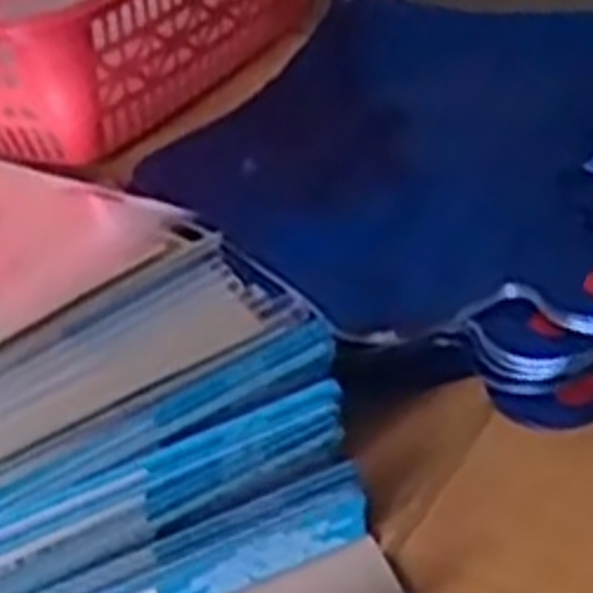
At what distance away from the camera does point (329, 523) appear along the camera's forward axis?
1.266ft

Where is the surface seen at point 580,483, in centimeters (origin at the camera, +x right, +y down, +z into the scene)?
(8.3, 5.5, 40.9)

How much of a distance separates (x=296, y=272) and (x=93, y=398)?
84mm

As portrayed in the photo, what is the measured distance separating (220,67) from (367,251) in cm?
17.1

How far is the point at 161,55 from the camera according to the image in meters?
0.603

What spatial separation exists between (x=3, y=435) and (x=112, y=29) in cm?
18.7

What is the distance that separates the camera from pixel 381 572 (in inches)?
15.34

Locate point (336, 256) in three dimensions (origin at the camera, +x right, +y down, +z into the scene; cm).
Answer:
(1.5, -1.5, 51.9)

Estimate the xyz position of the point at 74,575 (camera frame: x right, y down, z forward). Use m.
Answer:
(-0.058, 0.074, 0.379)

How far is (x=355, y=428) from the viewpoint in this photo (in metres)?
0.450

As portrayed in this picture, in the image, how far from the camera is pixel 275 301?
0.486 metres

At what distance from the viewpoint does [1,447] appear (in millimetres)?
459

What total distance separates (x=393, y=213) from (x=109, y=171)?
5.06 inches

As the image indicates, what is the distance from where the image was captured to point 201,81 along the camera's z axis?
649mm

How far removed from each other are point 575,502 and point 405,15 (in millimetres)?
310

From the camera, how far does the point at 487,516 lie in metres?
0.403

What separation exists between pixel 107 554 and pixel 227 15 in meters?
0.313

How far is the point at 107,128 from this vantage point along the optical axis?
1.948 feet
